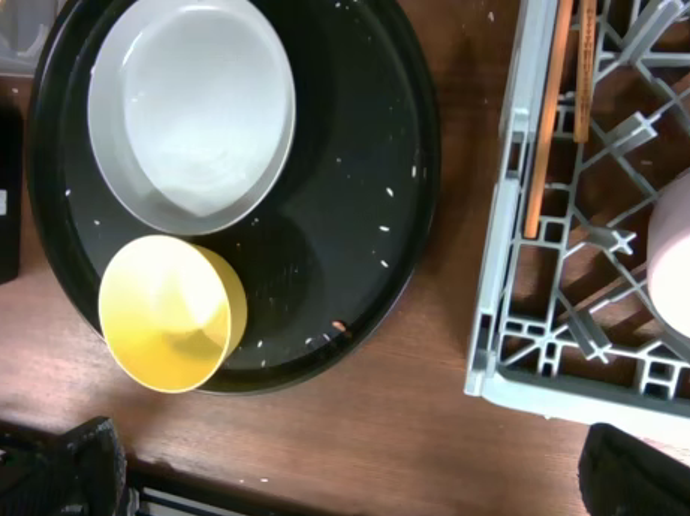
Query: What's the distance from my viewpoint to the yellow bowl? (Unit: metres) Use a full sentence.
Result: The yellow bowl lies at roughly 0.415 metres from the camera.
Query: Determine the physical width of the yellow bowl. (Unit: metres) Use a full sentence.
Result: Edge to edge, the yellow bowl spans 0.116 metres.
